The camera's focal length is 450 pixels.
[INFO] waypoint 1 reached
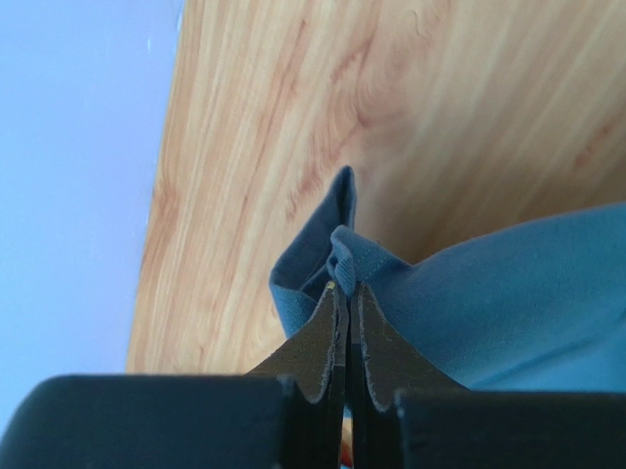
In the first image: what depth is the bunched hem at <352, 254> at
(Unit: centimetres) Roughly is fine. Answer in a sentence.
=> Looking through the camera, the bunched hem at <352, 254> is about 14 centimeters away.
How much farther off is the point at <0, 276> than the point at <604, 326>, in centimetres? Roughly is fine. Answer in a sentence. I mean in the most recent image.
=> Taking the point at <604, 326> as the reference, the point at <0, 276> is farther away by 14 centimeters.
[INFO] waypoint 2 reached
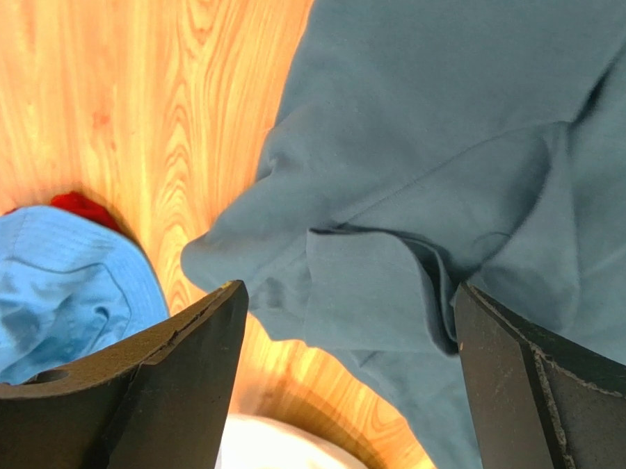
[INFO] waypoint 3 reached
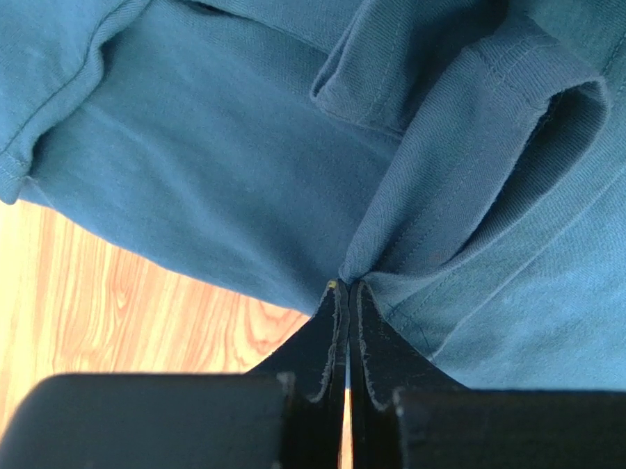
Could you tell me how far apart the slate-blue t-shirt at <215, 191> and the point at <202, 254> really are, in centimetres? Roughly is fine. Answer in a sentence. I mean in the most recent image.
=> Measured point to point, the slate-blue t-shirt at <215, 191> and the point at <202, 254> are 3 centimeters apart.
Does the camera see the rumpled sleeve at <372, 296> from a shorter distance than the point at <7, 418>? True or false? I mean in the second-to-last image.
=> false
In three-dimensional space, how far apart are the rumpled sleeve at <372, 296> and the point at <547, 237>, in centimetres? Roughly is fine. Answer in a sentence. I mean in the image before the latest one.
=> Measured in 3D, the distance from the rumpled sleeve at <372, 296> to the point at <547, 237> is 9 centimeters.
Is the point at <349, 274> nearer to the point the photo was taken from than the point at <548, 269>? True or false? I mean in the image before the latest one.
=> false
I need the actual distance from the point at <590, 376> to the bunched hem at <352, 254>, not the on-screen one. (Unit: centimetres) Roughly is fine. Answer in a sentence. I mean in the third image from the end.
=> A string stretched from the point at <590, 376> to the bunched hem at <352, 254> would measure 15 centimeters.
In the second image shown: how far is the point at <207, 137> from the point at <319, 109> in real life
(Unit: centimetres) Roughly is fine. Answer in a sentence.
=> The estimated distance from the point at <207, 137> to the point at <319, 109> is 10 centimeters.
